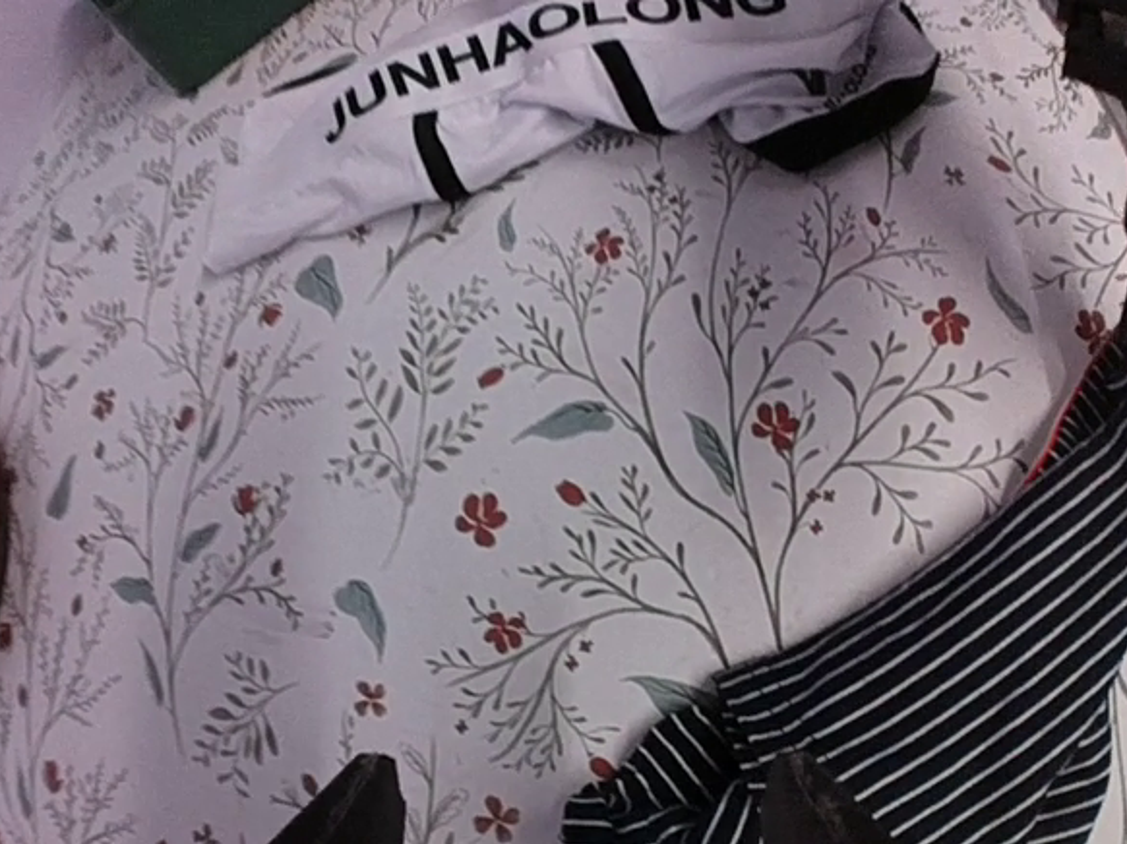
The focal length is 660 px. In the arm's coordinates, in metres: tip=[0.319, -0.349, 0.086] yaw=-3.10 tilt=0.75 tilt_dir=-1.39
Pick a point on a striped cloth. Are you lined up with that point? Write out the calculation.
Striped cloth: pixel (955, 701)
Where the gripper would land, going straight down: (624, 726)
Error right in the image ≈ 0.088 m
Error up in the image ≈ 0.003 m
Image right, in the arm's axes = (cos(yaw), sin(yaw)) = (cos(-3.10), sin(-3.10)) = (-0.999, -0.042)
Image up, in the arm's axes = (-sin(yaw), cos(yaw)) = (0.042, -0.999)
Move = error right · image right + error up · image up = 0.088 · (-0.999, -0.042) + 0.003 · (0.042, -0.999) = (-0.088, -0.007) m
Goal = tip + move = (0.319, -0.349) + (-0.088, -0.007) = (0.231, -0.356) m
Length of the move = √((-0.088)² + (-0.007)²) = 0.088 m
Lined up (within 0.02 m)? 0.088 ≥ 0.02, so no
